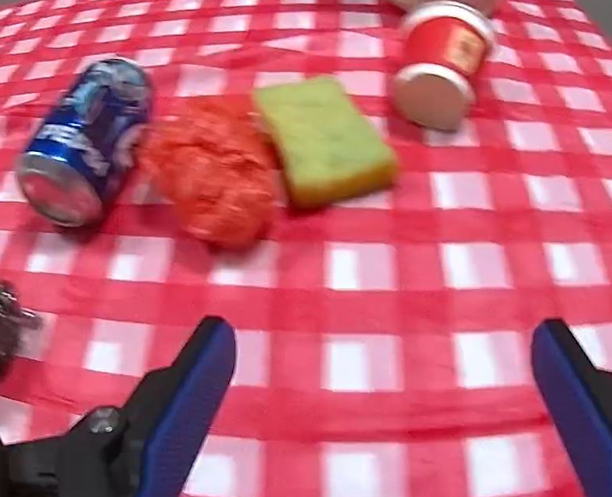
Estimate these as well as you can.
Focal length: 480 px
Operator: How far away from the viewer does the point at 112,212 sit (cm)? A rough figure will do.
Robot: 29 cm.
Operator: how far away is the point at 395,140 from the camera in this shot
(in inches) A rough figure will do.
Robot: 12 in.
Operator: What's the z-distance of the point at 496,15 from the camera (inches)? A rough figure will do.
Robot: 17 in.
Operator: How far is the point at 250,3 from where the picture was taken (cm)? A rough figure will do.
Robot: 45 cm.
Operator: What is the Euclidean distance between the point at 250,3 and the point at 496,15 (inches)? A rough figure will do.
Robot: 10 in.
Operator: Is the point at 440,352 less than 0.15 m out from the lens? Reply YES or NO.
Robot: NO.
